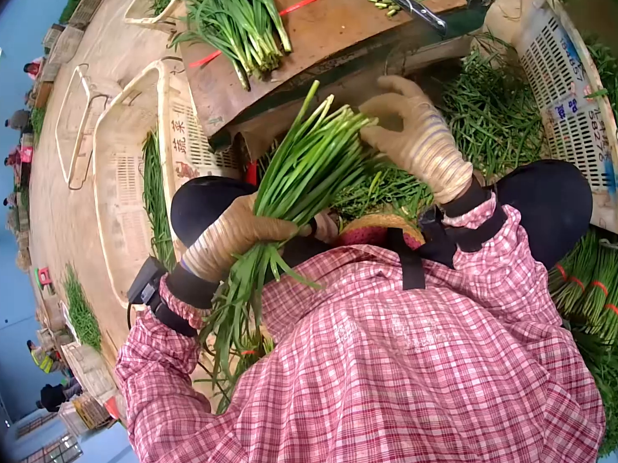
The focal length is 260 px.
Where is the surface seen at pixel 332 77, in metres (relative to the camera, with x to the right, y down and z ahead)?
(0.044, -0.325, 0.467)

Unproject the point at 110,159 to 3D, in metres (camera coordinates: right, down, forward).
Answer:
(-0.738, -0.259, 0.704)

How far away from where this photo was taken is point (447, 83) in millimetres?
551

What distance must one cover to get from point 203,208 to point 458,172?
366mm

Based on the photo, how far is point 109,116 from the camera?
62.2 cm

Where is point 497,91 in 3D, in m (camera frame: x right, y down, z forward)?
(0.536, -0.410, 0.504)

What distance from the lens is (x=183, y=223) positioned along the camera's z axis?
388 millimetres

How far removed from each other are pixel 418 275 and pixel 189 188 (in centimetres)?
37.0

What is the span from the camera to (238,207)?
310 mm

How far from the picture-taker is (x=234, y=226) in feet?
0.946

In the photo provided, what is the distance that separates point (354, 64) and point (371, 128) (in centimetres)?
28.2

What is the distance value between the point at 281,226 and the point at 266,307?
0.569 ft

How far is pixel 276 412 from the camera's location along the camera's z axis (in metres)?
0.173

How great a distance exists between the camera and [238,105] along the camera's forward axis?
396mm

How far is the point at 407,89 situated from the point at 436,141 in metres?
0.089

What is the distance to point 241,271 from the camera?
0.976 ft

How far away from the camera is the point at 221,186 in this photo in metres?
0.394

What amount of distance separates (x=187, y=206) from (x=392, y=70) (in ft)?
1.675
